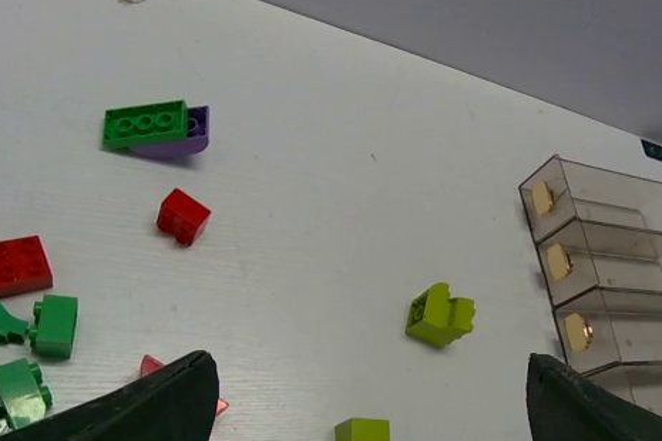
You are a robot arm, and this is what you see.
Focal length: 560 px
Q: Would a person facing the camera need to reach to their left to get the green lego at pixel 439,319?
A: yes
Q: When adding a border on one side to centre the green lego at pixel 439,319, which side gets the border, right or left?
A: right
Q: To drag a selection box from the center of the green lego at pixel 439,319 to the center of the green brick at pixel 358,431 in top-origin pixel coordinates, would the y displacement be negative or positive?
A: positive
